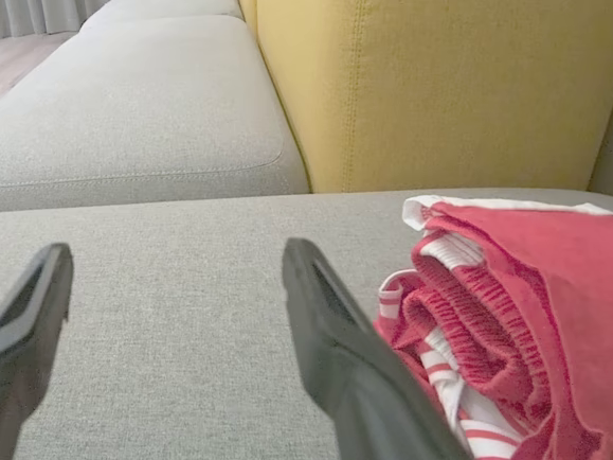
Which is the closer of the two, the surface at (267, 100) or the surface at (249, 254)?
Options: the surface at (249, 254) | the surface at (267, 100)
the surface at (249, 254)

Next, the distance between the surface at (267, 100) and the surface at (249, 254).
Options: 0.871 m | 0.523 m | 1.453 m
0.523 m

distance from camera to the surface at (217, 56)?
Options: 0.485 m | 1.065 m
1.065 m

How much distance separates the camera from the surface at (299, 200)?
Options: 2.390 m | 0.522 m | 1.440 m | 0.867 m
0.522 m

Out of the surface at (144, 245) and the surface at (472, 330), which is closer in?
Options: the surface at (144, 245) | the surface at (472, 330)
the surface at (472, 330)

how far away is the surface at (258, 218) from the camera in this shot
Options: 0.739 m | 0.473 m | 0.302 m | 1.156 m
0.473 m

